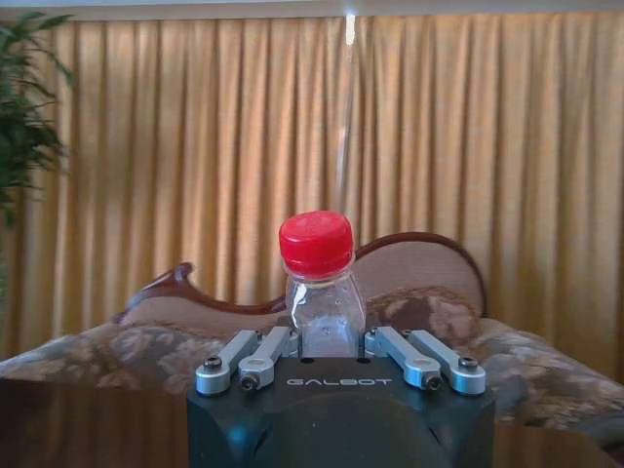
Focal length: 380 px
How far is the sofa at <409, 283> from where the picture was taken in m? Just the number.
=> 1.60
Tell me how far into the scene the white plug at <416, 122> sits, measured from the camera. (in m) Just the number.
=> not in view
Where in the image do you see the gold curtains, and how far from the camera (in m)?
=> <196, 136>, 2.34 metres
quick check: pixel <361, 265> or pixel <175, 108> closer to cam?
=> pixel <361, 265>
